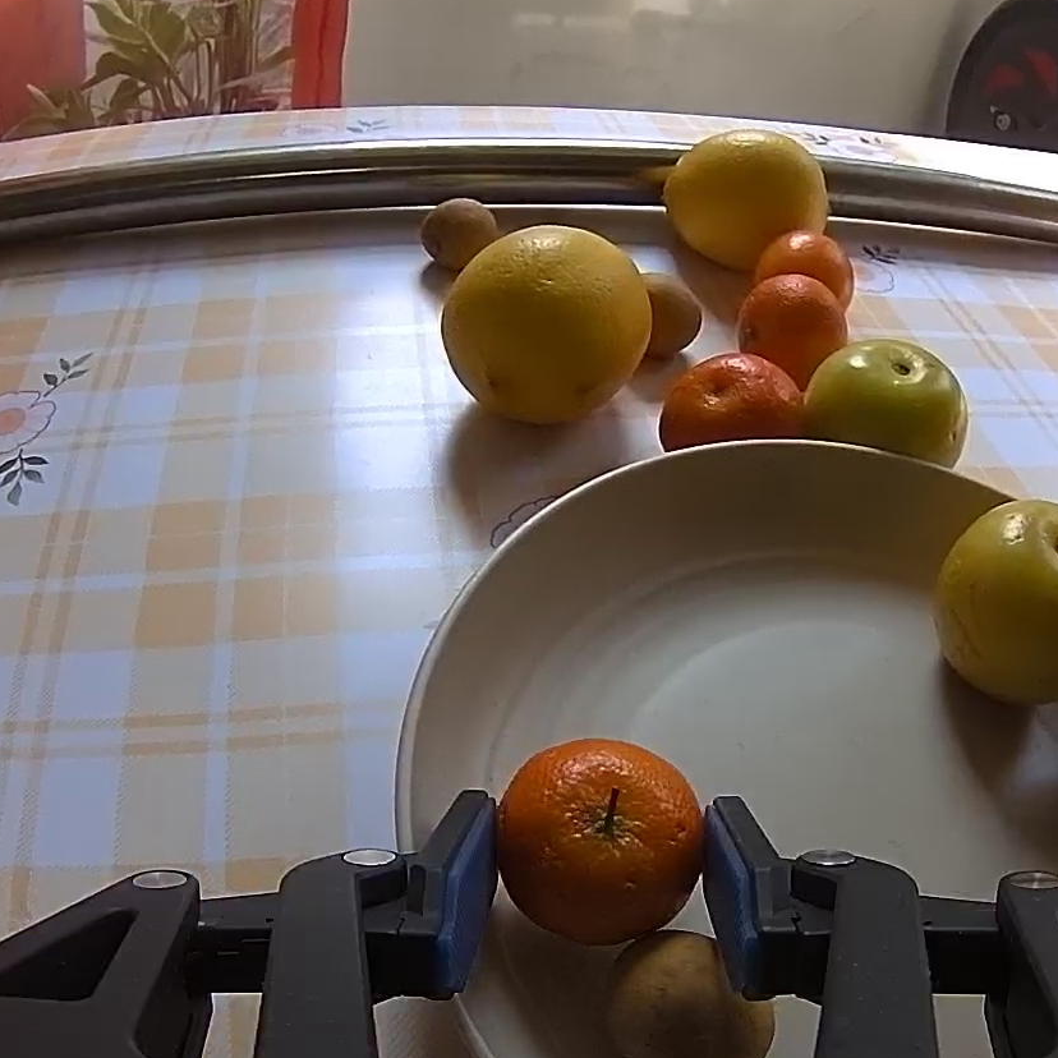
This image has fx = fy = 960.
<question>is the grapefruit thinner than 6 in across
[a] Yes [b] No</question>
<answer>a</answer>
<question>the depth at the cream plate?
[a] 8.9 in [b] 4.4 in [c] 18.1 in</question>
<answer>a</answer>
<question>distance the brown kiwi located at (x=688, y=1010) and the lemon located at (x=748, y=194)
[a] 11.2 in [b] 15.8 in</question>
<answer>a</answer>
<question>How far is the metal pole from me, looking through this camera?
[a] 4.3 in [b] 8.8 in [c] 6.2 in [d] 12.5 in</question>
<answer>d</answer>
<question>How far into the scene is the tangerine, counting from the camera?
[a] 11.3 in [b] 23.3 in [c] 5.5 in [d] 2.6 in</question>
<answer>c</answer>
